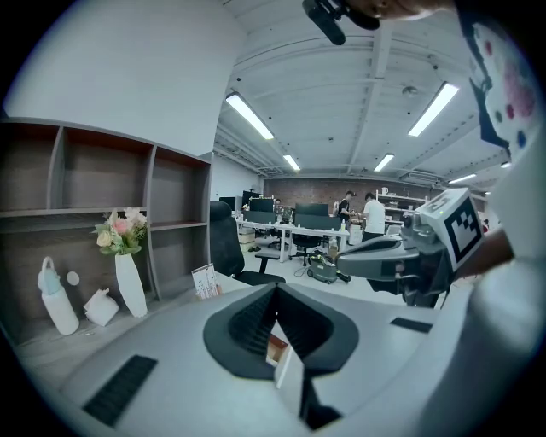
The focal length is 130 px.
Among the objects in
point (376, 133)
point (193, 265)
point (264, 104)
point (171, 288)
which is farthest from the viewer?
point (376, 133)

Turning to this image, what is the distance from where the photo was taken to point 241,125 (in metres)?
2.403

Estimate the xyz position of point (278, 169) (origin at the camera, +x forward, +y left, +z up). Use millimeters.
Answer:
(4697, -203, 1920)

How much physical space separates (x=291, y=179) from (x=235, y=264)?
447.1cm

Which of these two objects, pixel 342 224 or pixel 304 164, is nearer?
pixel 342 224

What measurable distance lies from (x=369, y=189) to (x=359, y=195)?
46.5 centimetres

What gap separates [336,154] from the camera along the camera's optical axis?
3332 millimetres

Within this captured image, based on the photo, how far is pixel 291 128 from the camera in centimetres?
248.1

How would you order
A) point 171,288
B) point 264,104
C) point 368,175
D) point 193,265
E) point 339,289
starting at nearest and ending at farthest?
point 171,288 → point 193,265 → point 339,289 → point 264,104 → point 368,175

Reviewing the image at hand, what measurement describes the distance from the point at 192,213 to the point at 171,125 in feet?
1.414

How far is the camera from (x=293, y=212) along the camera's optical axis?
262.8cm

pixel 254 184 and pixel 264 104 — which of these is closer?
pixel 264 104

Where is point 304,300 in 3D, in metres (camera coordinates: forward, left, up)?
(0.075, -0.021, -0.053)

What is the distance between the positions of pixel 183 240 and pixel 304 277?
76.52 inches

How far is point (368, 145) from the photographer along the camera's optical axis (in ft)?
8.299

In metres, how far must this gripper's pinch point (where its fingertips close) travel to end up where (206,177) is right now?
0.583

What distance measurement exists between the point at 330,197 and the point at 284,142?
8.614 feet

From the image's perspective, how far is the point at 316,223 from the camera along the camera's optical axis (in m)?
2.237

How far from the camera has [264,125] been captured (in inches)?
72.53

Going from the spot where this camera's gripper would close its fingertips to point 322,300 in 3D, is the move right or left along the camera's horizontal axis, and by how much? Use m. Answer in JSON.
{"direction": "right", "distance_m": 0.022}

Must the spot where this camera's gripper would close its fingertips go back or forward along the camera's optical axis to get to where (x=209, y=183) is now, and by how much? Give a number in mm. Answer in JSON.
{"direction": "forward", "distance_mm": 429}

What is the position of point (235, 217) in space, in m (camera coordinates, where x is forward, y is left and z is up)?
(3.149, 0.937, 0.062)

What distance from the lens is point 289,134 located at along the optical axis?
272.7 centimetres

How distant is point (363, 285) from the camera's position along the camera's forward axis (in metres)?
1.645

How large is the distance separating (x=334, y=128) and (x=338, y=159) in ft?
5.258

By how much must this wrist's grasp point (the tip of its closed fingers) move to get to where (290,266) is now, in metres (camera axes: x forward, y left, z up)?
(2.315, -0.332, -0.873)
